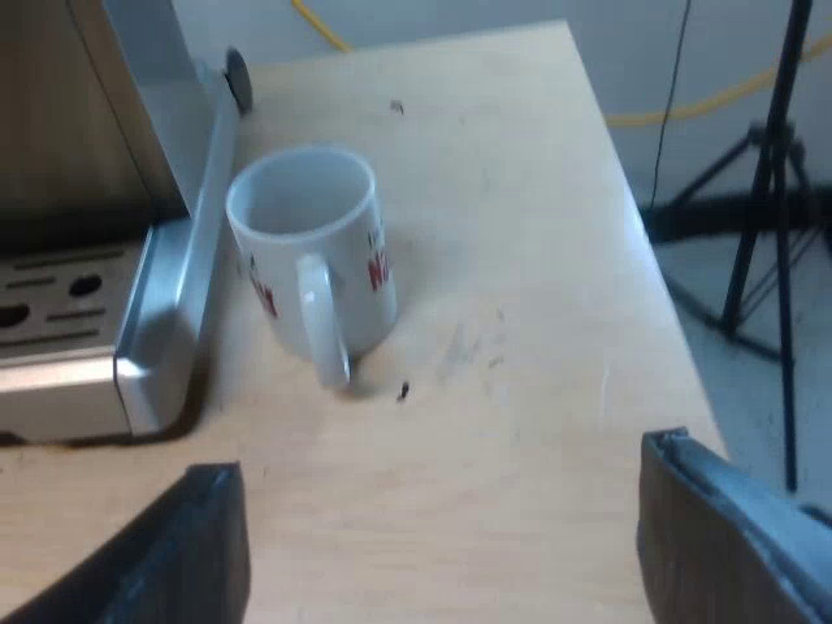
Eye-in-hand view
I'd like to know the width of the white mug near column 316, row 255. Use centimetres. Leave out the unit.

7.6

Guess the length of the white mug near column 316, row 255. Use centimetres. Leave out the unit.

14.0

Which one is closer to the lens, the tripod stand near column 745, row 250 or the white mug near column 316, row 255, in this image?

white mug

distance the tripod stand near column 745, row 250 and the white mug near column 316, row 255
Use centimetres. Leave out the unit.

106.1

